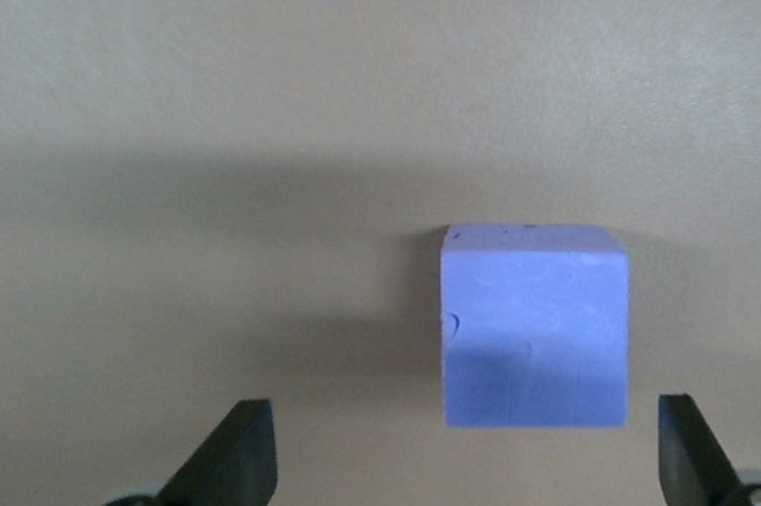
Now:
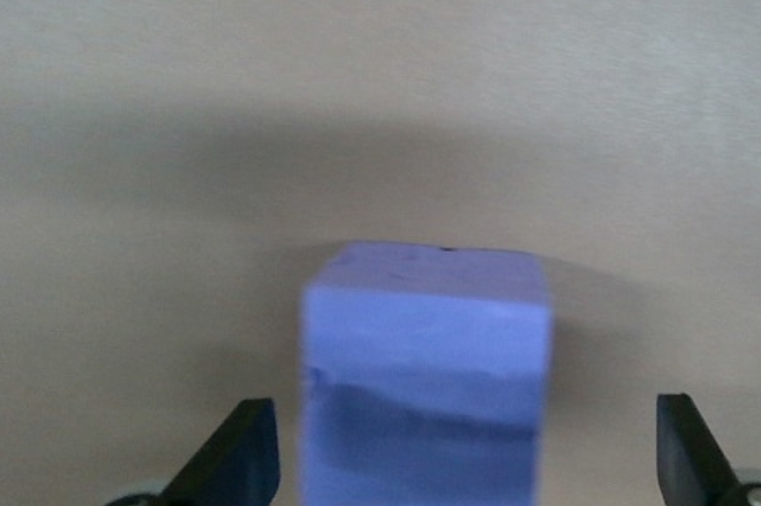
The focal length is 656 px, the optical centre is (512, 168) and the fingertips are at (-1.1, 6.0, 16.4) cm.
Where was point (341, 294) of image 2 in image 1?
[466, 255]
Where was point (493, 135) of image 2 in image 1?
[555, 132]
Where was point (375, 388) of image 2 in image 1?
[498, 325]
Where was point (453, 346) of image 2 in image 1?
[556, 289]
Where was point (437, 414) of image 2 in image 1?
[546, 342]
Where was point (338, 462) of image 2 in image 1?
[470, 385]
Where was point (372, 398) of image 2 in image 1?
[496, 334]
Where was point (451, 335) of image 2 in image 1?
[553, 280]
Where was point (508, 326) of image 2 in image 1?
[599, 270]
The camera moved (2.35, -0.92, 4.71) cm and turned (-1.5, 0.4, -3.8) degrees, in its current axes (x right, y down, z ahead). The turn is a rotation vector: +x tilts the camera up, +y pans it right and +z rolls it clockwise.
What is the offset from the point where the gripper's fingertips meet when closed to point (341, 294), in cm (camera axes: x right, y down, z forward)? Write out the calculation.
In image 1: (466, 255)
Lens distortion: small
Without the rotation = (466, 255) rotated by (1.5, -0.4, 3.8) degrees = (456, 234)
Shift in x = 456 - 341 = 115 px
Pixels from centre = 456 - 512 = -56 px
Depth = (focal length * move right - pixels from centre * move ahead) / shift = (656 * 2.35 - (-56) * 4.71) / 115 = (1541.6 - (-263.76)) / 115 = 1805.36 / 115 = 15.7 cm
Right of the camera = (x - centre x) * depth / focal length = (341 - 512) * 15.7 / 656 = -4.1 cm
Down from the camera = (y - centre y) * depth / focal length = (294 - 168) * 15.7 / 656 = 3.0 cm
Offset = (right, down, depth) - fingertips = (-4.1, 3.0, 15.7) - (-1.1, 6.0, 16.4) = (-3.0, -3.0, -0.7) cm
Is that point where the fingertips would close? no
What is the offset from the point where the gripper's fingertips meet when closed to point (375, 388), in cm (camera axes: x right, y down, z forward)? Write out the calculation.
In image 1: (498, 325)
Lens distortion: small
Without the rotation = (498, 325) rotated by (1.5, -0.4, 3.8) degrees = (484, 306)
Shift in x = 484 - 375 = 109 px
Pixels from centre = 484 - 512 = -28 px
Depth = (focal length * move right - pixels from centre * move ahead) / shift = (656 * 2.35 - (-28) * 4.71) / 109 = (1541.6 - (-131.88)) / 109 = 1673.48 / 109 = 15.4 cm
Right of the camera = (x - centre x) * depth / focal length = (375 - 512) * 15.4 / 656 = -3.2 cm
Down from the camera = (y - centre y) * depth / focal length = (388 - 168) * 15.4 / 656 = 5.2 cm
Offset = (right, down, depth) - fingertips = (-3.2, 5.2, 15.4) - (-1.1, 6.0, 16.4) = (-2.1, -0.8, -1.0) cm
Is that point where the fingertips would close? maybe
